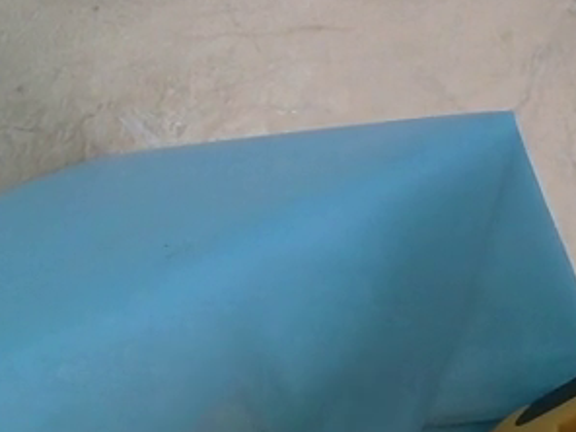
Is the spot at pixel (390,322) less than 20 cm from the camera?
yes
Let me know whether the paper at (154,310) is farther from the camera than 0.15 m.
no
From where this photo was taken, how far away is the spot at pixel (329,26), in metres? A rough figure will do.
It's about 0.32 m away.
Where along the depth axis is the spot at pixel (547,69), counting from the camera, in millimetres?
Approximately 433 mm.
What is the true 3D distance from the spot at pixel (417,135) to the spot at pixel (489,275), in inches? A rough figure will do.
roughly 1 in
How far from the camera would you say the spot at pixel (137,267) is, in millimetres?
Approximately 97 mm.
